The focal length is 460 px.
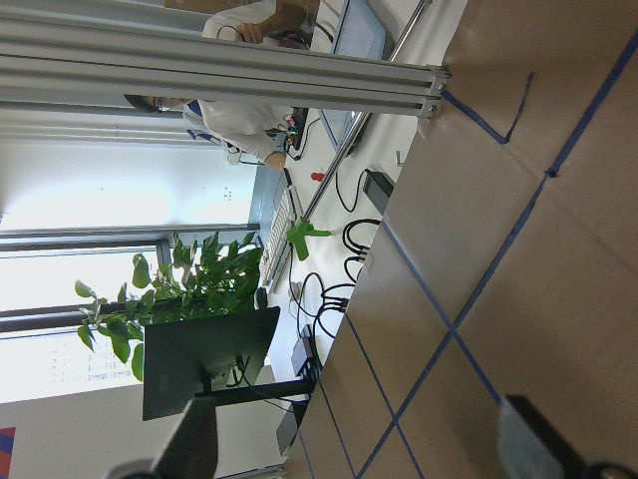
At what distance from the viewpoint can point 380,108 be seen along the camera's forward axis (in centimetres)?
60.7

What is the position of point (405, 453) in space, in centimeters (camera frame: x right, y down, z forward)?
(13.8, 35.0, 75.9)

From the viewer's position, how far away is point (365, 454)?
89.1cm

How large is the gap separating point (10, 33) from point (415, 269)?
56.9cm

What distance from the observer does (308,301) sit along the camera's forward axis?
4.319ft

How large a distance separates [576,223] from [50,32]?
535 millimetres

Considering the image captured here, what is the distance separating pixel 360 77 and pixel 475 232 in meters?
0.240

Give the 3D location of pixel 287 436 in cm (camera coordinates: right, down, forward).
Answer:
(-9.8, 57.6, 135.5)

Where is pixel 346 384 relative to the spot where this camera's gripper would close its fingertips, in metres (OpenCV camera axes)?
(0.040, 0.240, 0.792)

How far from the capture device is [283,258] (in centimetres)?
149.1

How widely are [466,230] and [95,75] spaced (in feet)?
1.521

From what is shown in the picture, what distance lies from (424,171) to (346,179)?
0.403 meters

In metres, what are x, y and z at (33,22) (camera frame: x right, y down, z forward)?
(-0.265, -0.200, 0.424)

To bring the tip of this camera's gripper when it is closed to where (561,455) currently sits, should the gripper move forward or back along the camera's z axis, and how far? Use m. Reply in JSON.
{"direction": "back", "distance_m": 0.050}

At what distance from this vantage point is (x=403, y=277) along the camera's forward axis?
740 millimetres

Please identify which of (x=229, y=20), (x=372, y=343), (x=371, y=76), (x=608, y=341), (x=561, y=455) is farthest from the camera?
(x=229, y=20)

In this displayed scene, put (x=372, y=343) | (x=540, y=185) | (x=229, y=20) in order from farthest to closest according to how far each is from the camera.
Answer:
(x=229, y=20) > (x=372, y=343) > (x=540, y=185)

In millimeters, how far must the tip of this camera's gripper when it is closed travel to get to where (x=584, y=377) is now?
392

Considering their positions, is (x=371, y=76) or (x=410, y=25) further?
(x=410, y=25)

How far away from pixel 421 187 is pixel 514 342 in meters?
0.260

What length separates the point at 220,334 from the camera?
3.619 ft

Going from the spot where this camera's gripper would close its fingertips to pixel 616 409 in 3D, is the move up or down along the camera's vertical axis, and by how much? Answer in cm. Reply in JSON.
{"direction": "down", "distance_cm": 9.9}

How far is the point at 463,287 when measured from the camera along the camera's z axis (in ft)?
2.005

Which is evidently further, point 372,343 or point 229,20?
point 229,20

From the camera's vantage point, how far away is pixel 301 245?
3.839ft

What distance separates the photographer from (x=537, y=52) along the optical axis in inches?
19.14

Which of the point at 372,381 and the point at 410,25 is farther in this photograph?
the point at 372,381
